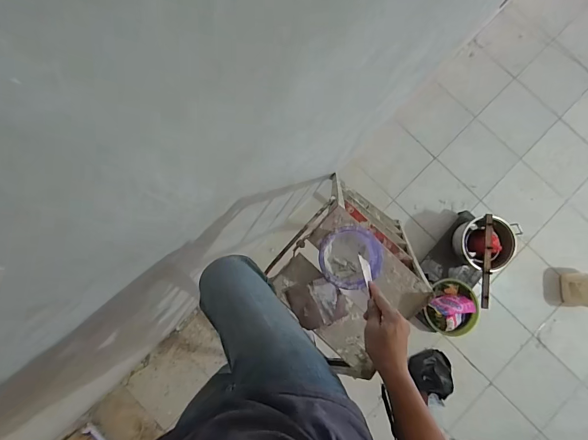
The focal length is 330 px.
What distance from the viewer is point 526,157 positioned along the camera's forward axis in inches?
86.43

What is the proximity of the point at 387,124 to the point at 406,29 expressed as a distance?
615 millimetres

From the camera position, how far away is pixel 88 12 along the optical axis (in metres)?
0.20

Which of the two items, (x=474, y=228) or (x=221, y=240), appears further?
(x=474, y=228)

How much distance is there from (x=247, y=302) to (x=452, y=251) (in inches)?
69.33

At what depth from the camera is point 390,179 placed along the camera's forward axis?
2204 millimetres

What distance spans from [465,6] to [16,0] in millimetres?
2517

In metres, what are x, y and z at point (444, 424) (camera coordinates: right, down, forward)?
(0.919, 1.252, 2.030)

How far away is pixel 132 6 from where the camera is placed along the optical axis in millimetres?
220

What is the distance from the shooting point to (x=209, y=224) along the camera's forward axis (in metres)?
0.80

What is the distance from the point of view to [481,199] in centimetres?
218.4

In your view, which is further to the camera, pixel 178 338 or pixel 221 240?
pixel 178 338

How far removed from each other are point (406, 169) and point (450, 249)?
58.7 cm

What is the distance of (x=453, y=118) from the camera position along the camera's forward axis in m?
2.21

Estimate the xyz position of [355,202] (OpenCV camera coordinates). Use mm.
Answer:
(250, -71, 1353)

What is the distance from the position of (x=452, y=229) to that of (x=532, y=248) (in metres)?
0.60

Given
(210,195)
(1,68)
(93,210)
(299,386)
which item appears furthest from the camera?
(210,195)

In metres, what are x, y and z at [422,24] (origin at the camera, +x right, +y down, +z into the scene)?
(0.830, -1.261, 2.142)

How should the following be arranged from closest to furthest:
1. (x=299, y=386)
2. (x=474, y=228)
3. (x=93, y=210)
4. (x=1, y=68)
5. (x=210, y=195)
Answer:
(x=1, y=68)
(x=93, y=210)
(x=299, y=386)
(x=210, y=195)
(x=474, y=228)

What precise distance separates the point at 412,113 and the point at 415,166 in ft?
1.18

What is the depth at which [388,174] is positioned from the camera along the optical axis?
222.6 centimetres

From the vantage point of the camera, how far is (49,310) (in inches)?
18.92

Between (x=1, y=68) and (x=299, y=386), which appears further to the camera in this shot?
(x=299, y=386)
